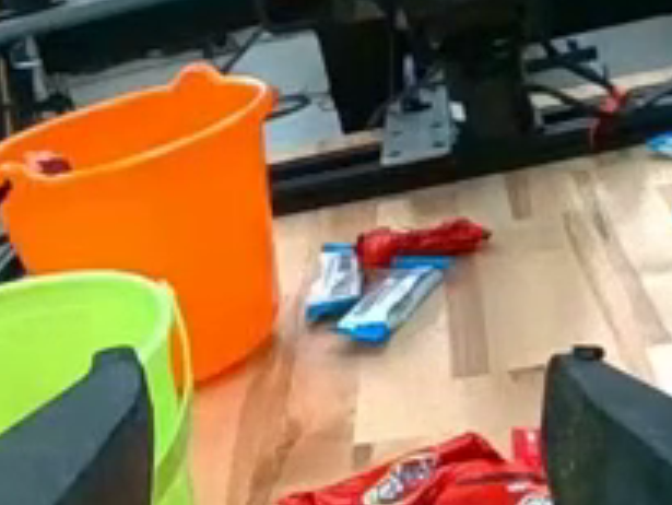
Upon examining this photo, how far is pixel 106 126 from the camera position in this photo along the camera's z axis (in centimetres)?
61.9

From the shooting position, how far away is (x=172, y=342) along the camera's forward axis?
13.41 inches

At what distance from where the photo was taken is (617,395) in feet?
0.32

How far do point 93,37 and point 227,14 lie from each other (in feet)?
0.50

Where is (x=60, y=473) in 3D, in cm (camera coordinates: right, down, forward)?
(-2.0, 1.6, 7.7)

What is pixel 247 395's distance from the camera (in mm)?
533

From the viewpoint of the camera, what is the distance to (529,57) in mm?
781

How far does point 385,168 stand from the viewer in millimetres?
764

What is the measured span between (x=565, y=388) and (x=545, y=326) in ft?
1.42

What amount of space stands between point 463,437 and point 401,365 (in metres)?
0.11

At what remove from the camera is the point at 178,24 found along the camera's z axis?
1.09 m

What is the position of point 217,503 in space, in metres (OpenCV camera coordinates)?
(-0.051, 0.106, 0.451)

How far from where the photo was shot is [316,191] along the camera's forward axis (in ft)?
2.56

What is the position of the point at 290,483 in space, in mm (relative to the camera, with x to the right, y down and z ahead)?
(-20, 97, 452)

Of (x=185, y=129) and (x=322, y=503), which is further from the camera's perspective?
(x=185, y=129)

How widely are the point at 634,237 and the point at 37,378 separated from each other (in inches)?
13.50

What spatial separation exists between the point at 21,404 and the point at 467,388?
0.20 meters

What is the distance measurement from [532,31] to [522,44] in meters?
0.01

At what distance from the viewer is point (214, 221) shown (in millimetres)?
511
